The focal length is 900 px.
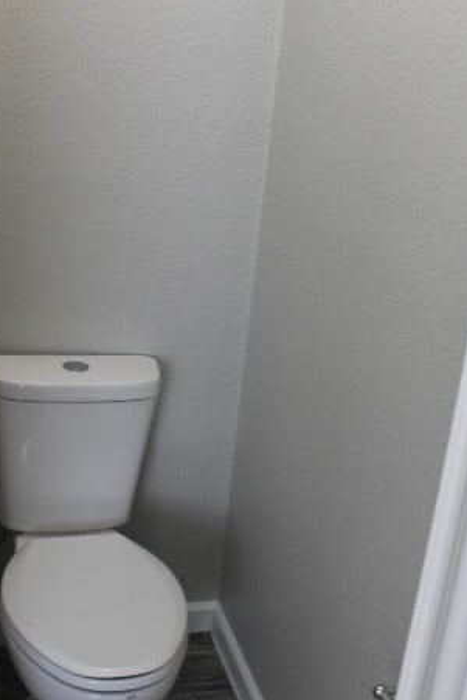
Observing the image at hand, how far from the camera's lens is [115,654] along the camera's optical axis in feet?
5.20

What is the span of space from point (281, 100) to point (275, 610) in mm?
1095

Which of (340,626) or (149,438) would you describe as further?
(149,438)

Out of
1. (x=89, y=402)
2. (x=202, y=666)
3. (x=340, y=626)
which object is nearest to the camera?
(x=340, y=626)

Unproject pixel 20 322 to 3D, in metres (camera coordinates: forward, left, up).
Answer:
(1.97, 0.47, 0.06)

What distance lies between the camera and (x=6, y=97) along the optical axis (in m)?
1.81

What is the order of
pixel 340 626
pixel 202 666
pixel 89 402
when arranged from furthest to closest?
pixel 202 666
pixel 89 402
pixel 340 626

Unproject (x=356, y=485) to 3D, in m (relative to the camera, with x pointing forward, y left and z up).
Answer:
(1.56, -0.21, -0.23)

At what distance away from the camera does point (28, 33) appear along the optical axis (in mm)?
1786

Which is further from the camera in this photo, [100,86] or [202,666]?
[202,666]

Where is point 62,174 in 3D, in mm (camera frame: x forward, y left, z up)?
(1895, 365, 375)

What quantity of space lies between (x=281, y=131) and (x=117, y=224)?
410 millimetres

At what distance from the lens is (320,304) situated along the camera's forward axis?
5.62 ft

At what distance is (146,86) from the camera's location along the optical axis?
6.20 feet

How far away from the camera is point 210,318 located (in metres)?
2.10

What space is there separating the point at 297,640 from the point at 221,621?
0.53 metres

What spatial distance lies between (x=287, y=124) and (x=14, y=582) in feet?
3.55

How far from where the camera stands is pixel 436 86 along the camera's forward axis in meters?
1.31

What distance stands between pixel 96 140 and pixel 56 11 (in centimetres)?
27

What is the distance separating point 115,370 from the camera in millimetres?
1969

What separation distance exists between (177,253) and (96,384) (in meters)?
0.36

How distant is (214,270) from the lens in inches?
81.3

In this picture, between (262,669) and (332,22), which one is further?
(262,669)
